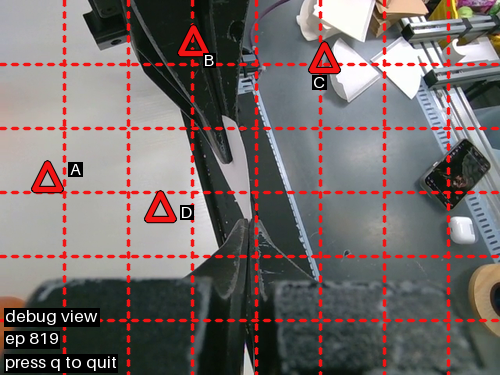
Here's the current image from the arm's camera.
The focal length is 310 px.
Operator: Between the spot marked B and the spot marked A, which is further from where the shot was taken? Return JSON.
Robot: {"answer": "spot marked A"}
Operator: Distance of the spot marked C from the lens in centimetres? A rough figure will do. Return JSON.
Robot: {"answer_cm": 62}
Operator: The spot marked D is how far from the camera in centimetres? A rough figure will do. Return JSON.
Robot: {"answer_cm": 47}
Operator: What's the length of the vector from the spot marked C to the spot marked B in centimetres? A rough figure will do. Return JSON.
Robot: {"answer_cm": 55}
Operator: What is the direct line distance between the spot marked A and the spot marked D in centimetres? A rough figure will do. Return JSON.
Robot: {"answer_cm": 17}
